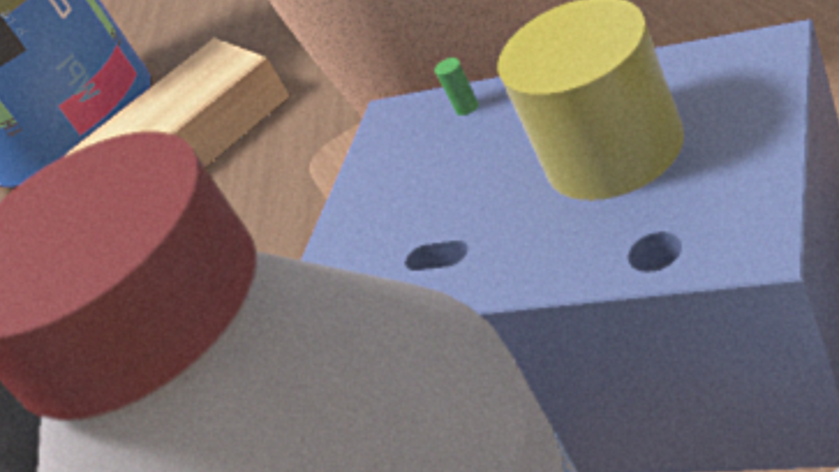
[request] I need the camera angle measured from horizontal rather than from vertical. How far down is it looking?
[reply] 37 deg
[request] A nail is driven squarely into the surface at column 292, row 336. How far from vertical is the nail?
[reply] 55 deg
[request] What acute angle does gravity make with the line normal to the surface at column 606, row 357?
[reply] 90 deg
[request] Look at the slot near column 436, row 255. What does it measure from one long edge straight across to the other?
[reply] 8 millimetres
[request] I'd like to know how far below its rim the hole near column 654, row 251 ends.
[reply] 8 millimetres
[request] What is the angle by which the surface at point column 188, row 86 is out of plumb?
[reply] 90 deg
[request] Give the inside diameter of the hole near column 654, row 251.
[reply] 11 millimetres
